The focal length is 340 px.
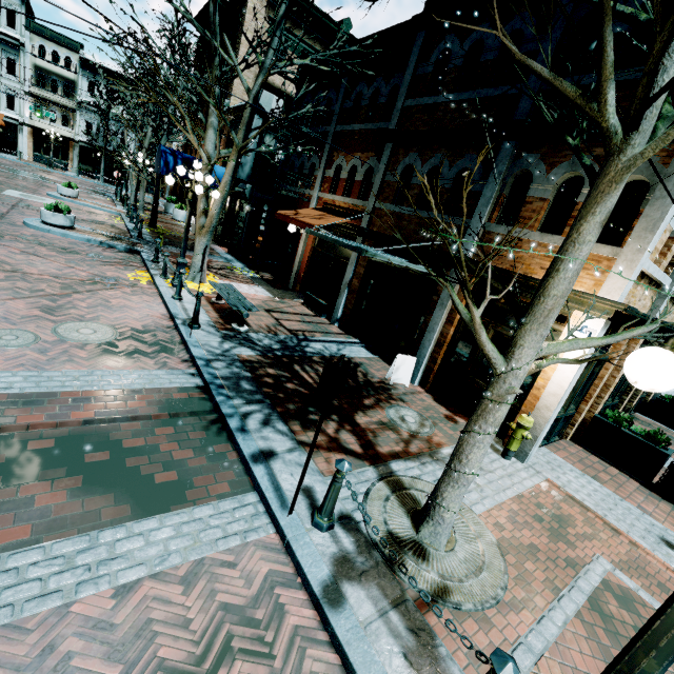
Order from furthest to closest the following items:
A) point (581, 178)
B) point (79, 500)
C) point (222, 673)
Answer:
1. point (581, 178)
2. point (79, 500)
3. point (222, 673)

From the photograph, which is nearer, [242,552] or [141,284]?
[242,552]

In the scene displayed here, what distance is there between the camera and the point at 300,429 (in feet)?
18.1

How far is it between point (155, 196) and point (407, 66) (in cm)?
1457

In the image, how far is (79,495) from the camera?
11.4 feet

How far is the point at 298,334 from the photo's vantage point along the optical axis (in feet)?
32.2

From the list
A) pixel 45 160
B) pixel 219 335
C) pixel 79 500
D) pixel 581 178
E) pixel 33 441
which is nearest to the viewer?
pixel 79 500

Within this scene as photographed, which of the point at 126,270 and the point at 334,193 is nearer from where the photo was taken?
the point at 126,270

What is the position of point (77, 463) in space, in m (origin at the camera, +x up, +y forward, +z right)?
(-1.43, 3.81, -2.94)

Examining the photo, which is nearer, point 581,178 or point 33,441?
point 33,441

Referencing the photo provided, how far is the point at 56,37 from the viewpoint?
1283 inches

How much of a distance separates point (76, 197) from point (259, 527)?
976 inches

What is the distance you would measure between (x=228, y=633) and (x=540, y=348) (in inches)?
153

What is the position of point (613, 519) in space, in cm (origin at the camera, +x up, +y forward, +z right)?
(-312, 576, 473)

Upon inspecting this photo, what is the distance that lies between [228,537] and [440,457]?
12.6 ft

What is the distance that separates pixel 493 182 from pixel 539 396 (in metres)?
4.66

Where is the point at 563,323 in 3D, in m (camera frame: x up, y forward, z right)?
(0.25, 6.50, 4.37)

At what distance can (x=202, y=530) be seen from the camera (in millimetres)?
3527

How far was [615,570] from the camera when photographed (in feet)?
15.2

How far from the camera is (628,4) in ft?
19.1

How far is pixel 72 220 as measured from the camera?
513 inches

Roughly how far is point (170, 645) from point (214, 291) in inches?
393

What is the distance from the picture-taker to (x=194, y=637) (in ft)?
8.77
